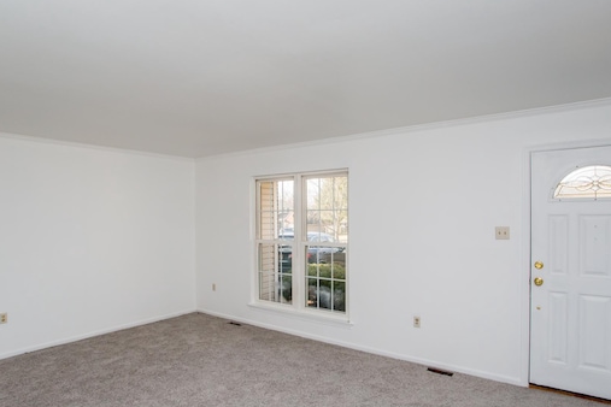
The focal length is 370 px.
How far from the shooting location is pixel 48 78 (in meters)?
2.43

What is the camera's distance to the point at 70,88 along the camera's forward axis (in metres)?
2.61

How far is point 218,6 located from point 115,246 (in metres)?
4.02

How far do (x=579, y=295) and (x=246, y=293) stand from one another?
12.1 feet

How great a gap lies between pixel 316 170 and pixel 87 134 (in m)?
2.50

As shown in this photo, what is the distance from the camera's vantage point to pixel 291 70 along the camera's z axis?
2.32 meters

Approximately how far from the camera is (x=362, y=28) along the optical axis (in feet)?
5.99

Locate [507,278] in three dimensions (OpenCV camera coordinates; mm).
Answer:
(1778, 666, 3265)

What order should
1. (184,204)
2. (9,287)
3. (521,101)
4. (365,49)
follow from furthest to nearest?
(184,204), (9,287), (521,101), (365,49)

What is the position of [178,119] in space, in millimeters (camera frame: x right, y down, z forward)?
(-1152, -755, 3434)

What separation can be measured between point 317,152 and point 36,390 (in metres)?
3.51

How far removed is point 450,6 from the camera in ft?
5.41

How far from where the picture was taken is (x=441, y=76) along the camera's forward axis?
244 cm

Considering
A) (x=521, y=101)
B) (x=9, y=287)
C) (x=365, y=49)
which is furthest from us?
(x=9, y=287)

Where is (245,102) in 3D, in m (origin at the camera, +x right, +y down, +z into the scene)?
(-0.47, -0.78, 2.96)

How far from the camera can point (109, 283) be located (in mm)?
4683

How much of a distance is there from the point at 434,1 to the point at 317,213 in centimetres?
315

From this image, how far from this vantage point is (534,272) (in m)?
3.18

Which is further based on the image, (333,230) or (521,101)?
(333,230)

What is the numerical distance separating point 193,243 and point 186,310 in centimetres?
100

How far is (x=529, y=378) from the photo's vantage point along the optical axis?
313 centimetres

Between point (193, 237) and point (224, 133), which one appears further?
point (193, 237)

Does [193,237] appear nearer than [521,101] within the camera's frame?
No
